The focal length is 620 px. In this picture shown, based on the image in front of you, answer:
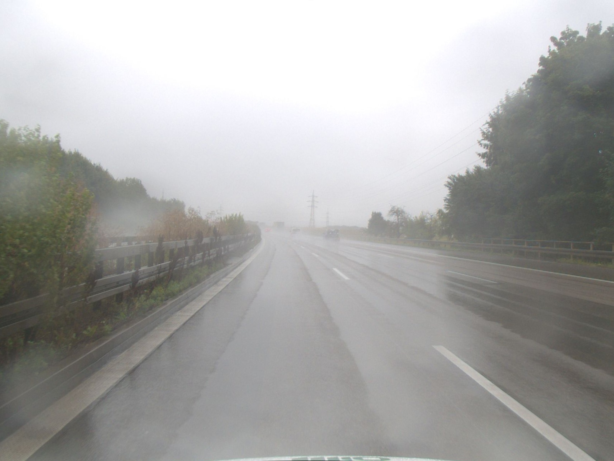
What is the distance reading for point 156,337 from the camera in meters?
8.80

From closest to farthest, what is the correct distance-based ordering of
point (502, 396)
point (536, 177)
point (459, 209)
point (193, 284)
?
point (502, 396) → point (193, 284) → point (536, 177) → point (459, 209)

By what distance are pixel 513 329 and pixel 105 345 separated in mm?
6128

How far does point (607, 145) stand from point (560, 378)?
39.9 meters

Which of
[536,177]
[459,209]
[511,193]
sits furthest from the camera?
[459,209]

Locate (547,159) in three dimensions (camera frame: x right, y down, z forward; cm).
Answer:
(1605, -453, 4128)

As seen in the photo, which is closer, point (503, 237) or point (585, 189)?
point (585, 189)

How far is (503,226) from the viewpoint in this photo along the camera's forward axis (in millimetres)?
51949

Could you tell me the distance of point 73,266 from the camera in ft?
24.7

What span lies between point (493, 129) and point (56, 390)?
2761 inches

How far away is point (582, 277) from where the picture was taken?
21.6 metres

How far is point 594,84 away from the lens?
40.5m

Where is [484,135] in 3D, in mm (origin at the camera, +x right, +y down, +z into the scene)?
(20597, -10462, 71858)

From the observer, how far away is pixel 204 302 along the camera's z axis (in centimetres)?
1338

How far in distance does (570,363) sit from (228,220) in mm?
31219

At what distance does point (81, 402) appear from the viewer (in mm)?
5560

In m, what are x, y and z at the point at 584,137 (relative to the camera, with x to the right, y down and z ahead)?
(18.33, -5.86, 40.90)

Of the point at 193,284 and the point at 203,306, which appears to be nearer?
the point at 203,306

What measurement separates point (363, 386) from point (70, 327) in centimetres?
375

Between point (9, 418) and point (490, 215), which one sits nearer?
point (9, 418)

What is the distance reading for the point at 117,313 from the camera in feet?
33.7

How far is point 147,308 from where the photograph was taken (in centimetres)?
994

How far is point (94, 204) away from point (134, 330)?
6.15ft
